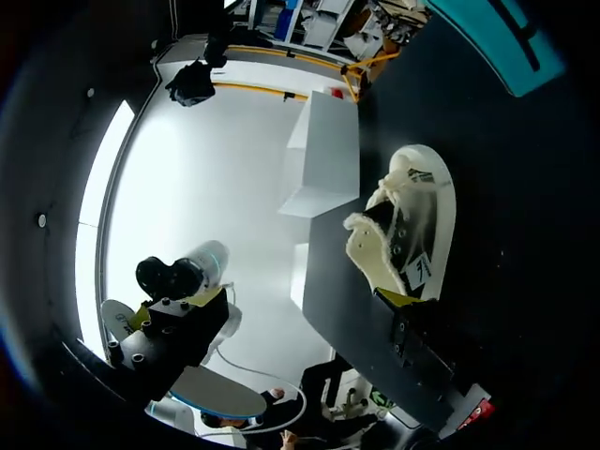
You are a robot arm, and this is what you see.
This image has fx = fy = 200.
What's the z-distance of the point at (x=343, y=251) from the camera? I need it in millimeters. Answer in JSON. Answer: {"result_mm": 489}
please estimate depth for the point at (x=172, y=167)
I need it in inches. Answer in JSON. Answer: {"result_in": 58.3}
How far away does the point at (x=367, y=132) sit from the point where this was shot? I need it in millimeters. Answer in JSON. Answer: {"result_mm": 427}
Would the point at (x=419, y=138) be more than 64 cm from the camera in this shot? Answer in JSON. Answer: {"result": false}
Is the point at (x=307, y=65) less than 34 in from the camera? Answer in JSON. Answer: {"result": false}
